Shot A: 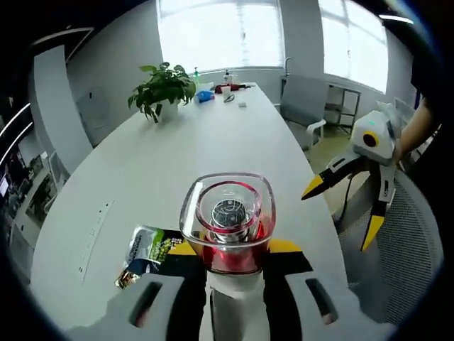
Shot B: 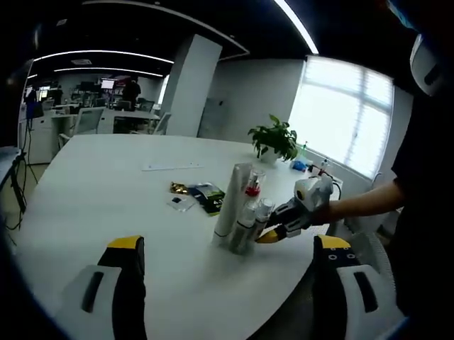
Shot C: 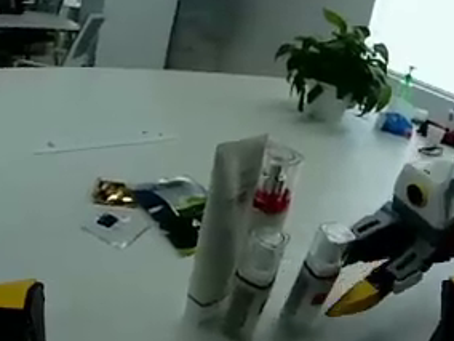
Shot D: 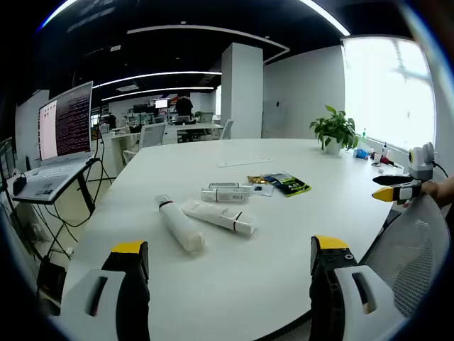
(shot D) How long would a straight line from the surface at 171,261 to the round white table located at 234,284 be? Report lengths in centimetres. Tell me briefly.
Approximately 11.2 centimetres.
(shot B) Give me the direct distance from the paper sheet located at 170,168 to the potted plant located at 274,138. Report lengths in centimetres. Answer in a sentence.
It comes to 74.7 centimetres.
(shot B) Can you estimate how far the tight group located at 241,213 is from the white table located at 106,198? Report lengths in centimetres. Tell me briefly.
Roughly 35.2 centimetres.
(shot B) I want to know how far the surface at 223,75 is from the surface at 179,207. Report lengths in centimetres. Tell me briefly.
Approximately 408.2 centimetres.
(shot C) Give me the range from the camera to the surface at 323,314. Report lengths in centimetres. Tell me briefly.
Maybe 33.9 centimetres.
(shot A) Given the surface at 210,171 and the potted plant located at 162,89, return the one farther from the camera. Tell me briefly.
The potted plant located at 162,89, by depth.
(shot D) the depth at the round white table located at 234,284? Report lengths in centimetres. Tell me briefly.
About 17.5 centimetres from the camera.
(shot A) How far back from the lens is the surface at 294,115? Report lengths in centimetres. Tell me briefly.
126.9 centimetres from the camera.
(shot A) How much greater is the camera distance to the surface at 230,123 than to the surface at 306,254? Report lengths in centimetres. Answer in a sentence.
It's 42.3 centimetres deeper.
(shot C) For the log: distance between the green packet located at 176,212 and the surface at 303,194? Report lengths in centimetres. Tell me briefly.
Somewhere around 24.1 centimetres.
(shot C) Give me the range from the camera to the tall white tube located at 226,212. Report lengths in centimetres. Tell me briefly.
Looks like 24.0 centimetres.
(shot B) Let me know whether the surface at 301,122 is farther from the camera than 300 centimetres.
nope
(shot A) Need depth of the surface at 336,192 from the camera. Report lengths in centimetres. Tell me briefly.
119.1 centimetres from the camera.
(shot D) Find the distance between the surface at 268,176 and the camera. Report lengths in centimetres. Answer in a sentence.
Its depth is about 52.9 centimetres.
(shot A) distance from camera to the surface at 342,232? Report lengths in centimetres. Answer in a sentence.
I'd estimate 22.5 centimetres.
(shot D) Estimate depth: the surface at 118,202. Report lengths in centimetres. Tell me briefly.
About 34.9 centimetres from the camera.
